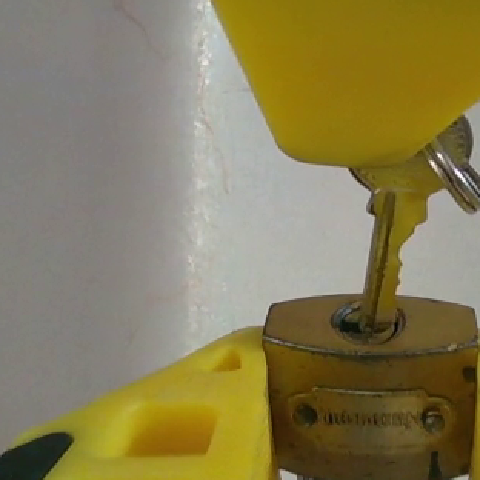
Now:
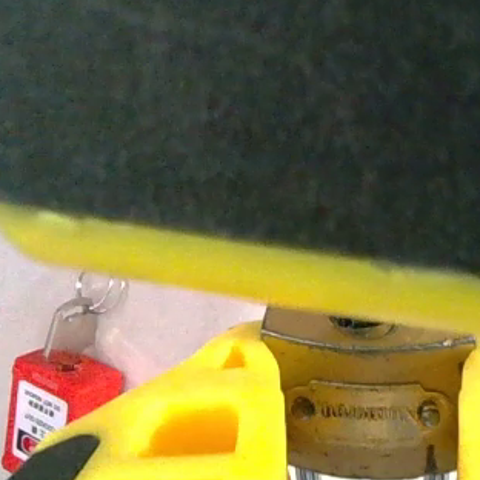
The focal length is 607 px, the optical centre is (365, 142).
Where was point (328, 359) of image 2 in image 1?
moved
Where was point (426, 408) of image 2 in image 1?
moved
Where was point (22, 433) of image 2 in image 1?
out of view
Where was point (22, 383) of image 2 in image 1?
out of view
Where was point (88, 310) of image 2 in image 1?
out of view
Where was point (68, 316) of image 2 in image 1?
out of view
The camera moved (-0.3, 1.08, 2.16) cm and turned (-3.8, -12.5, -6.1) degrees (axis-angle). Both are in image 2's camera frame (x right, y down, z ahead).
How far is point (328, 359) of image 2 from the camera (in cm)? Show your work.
Match in image 1: it moved, so can't triangulate
Estimated depth ≈ 8.1 cm
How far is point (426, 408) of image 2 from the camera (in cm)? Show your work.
Match in image 1: it moved, so can't triangulate
Estimated depth ≈ 8.3 cm
